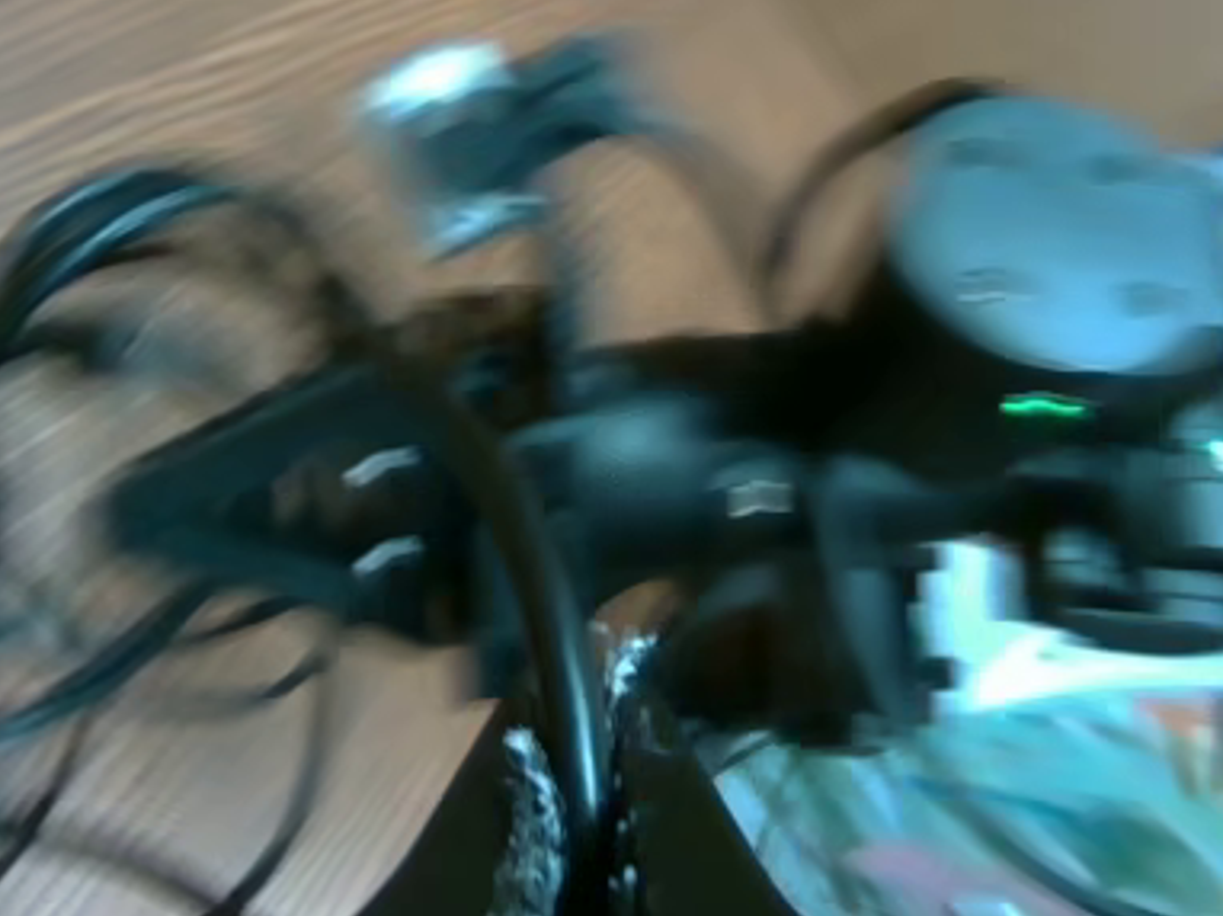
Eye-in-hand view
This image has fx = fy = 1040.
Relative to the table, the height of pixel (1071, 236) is 36 cm.
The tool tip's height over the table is 34 cm.
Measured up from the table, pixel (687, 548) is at 27 cm.
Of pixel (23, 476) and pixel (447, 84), pixel (447, 84) is higher.
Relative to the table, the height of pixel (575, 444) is 26 cm.
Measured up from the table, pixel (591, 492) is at 26 cm.
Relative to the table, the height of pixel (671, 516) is 27 cm.
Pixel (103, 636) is 0 cm above the table.
